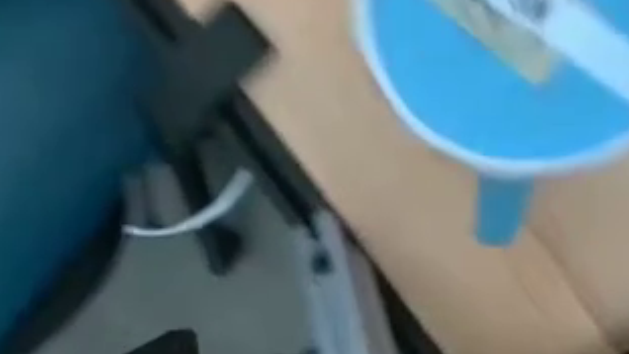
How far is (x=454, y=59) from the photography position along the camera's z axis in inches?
5.20

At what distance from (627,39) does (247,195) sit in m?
0.167

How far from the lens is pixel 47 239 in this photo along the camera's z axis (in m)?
0.483

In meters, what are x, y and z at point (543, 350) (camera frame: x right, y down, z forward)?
(0.085, 0.065, 0.233)

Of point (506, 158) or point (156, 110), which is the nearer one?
point (506, 158)

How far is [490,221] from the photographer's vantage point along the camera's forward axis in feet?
0.591

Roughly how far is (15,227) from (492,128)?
40.9cm

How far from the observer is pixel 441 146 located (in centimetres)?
13.4

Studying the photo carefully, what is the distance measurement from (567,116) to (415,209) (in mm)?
111

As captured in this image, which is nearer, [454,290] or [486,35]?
[486,35]

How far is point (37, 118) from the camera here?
42.9cm

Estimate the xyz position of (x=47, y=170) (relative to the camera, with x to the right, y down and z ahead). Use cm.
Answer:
(-17.2, -0.3, 44.8)

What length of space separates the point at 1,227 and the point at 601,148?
42.7cm

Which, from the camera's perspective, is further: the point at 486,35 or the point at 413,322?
the point at 413,322

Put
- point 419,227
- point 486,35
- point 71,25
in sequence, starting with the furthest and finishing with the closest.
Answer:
point 71,25, point 419,227, point 486,35

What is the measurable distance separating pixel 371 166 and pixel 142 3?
0.334 feet

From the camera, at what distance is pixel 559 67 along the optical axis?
12.7 centimetres

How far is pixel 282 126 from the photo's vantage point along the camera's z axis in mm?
244

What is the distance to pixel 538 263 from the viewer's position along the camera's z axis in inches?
8.87

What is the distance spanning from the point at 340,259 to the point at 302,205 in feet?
0.091

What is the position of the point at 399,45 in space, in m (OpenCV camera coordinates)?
(0.017, -0.026, 0.133)

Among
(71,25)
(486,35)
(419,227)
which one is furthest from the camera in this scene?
(71,25)

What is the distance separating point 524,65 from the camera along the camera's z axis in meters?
0.129
